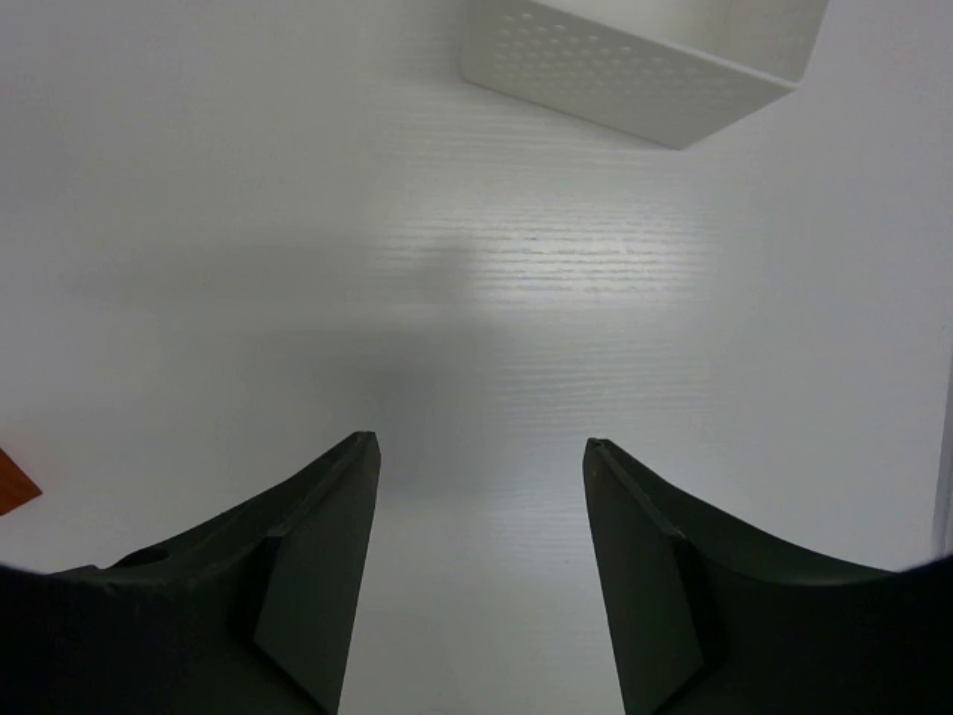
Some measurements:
Please report the distance between the fingertips and the reddish-brown block at <18, 490>.
(A) 15.4 cm
(B) 27.7 cm
B

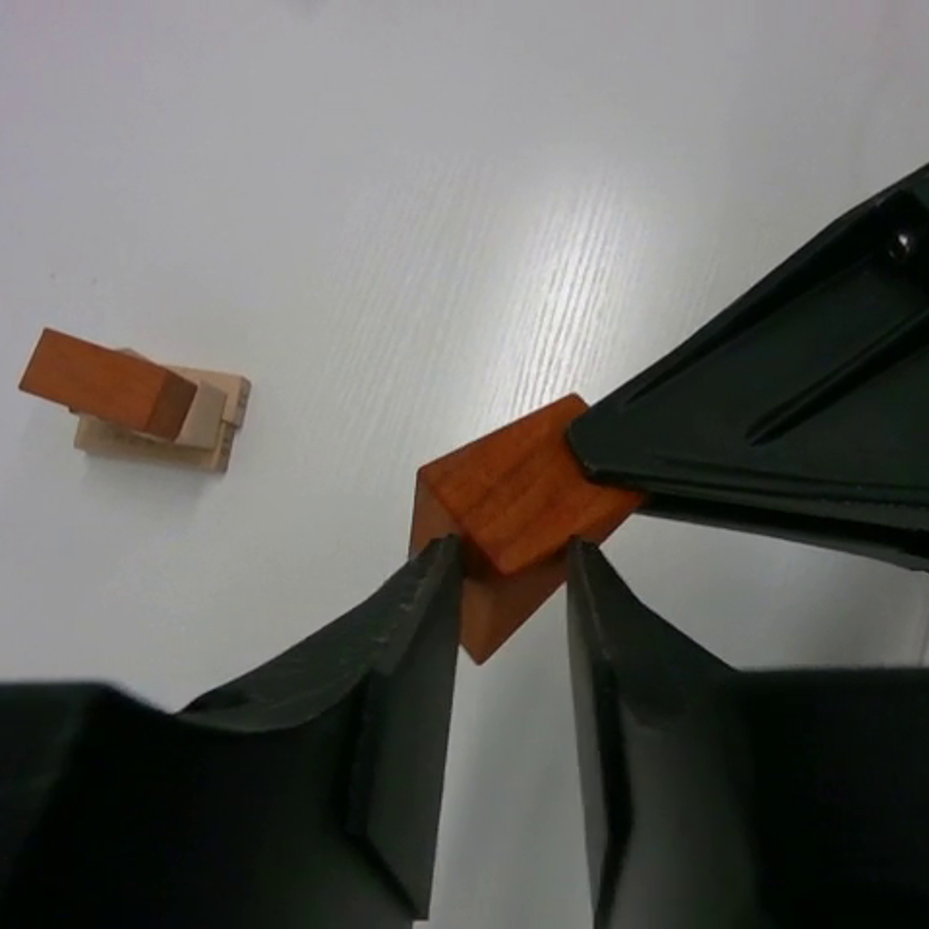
Please report the distance between the fingertips and the brown block at <109, 386>.
(A) 47.1 cm
(B) 25.7 cm
(C) 14.0 cm
(D) 86.4 cm
B

